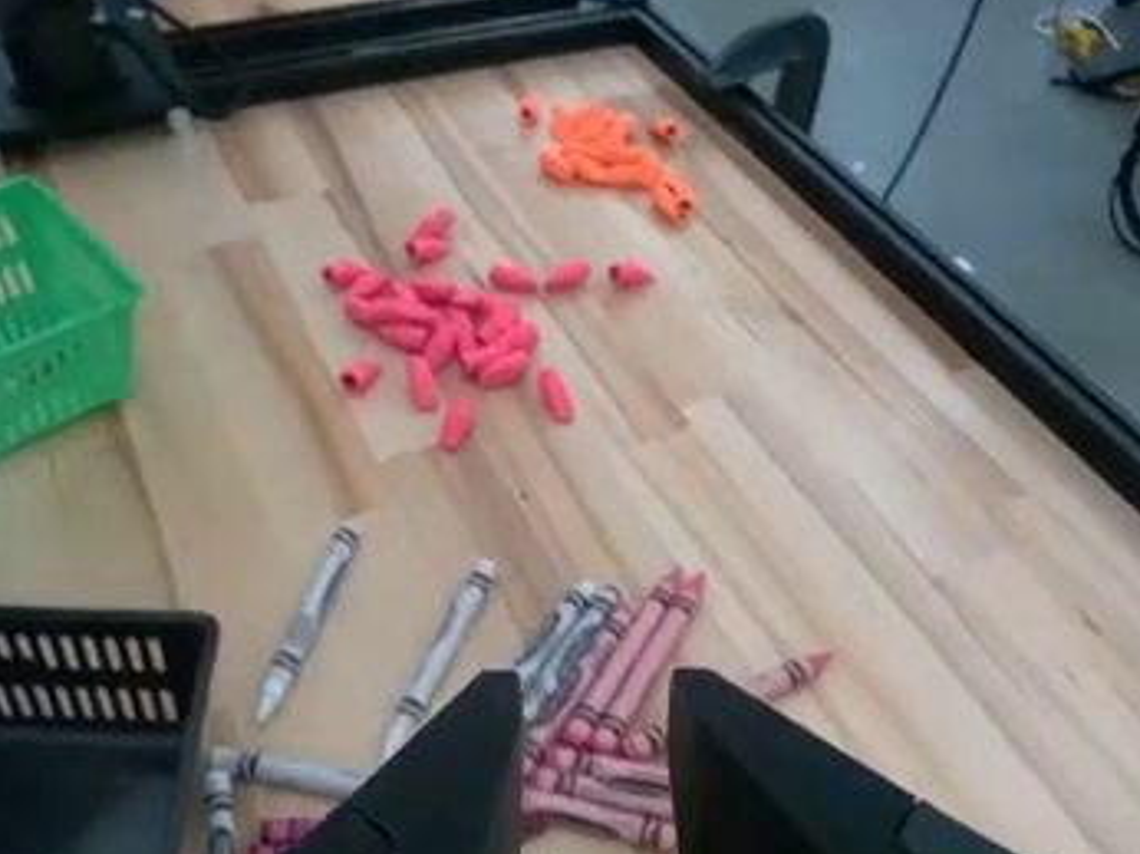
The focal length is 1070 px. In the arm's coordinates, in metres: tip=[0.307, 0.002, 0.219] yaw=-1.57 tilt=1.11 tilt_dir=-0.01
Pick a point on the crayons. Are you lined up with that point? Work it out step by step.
Crayons: pixel (594, 717)
Going straight down, the gripper lands: below the picture
Gap right in the picture ≈ 0.024 m
Gap up in the picture ≈ 0.144 m
Picture right, in the arm's axes = (cos(yaw), sin(yaw)) = (cos(-1.57), sin(-1.57)) = (0.001, -1.000)
Picture up, in the arm's axes = (-sin(yaw), cos(yaw)) = (1.000, 0.001)
Move = gap right * picture right + gap up * picture up = 0.024 * (0.001, -1.000) + 0.144 * (1.000, 0.001) = (0.144, -0.024) m
Goal = tip + move = (0.307, 0.002) + (0.144, -0.024) = (0.451, -0.022) m
Length of the move = sqrt(0.144^2 + (-0.024)^2) = 0.146 m
Lined up (within 0.02 m)? 0.146 >= 0.02, so no
